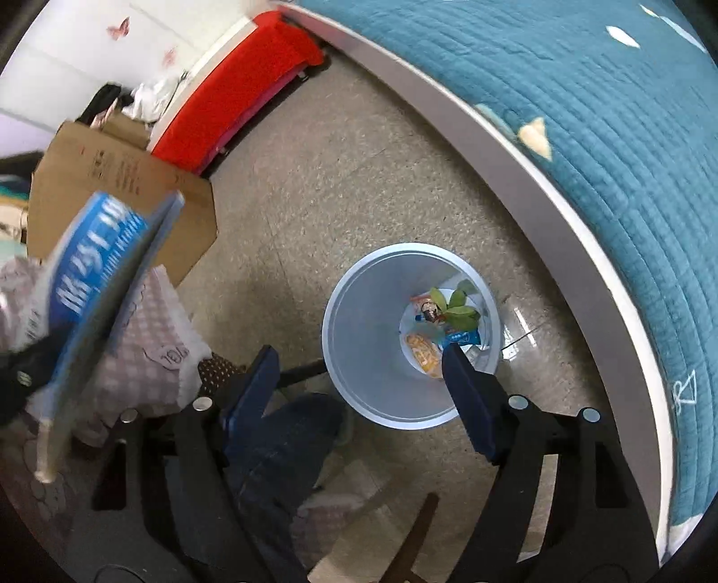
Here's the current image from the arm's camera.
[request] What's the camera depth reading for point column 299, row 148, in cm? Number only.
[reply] 87.8
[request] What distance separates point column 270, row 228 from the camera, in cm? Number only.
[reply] 86.5
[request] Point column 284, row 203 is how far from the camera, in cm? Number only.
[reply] 85.4
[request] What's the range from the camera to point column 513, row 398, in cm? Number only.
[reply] 7.4
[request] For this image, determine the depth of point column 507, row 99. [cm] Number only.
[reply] 16.7
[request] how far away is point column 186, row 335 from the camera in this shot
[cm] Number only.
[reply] 32.4
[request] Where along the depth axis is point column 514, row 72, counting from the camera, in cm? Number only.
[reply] 16.1
